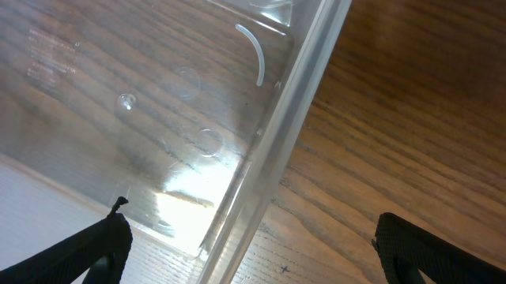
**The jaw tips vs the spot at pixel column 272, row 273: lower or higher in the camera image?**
Higher.

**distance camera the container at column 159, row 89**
17 centimetres.

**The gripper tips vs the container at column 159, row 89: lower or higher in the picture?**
Lower.

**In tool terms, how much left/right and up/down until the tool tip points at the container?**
Left 6 centimetres / up 3 centimetres.

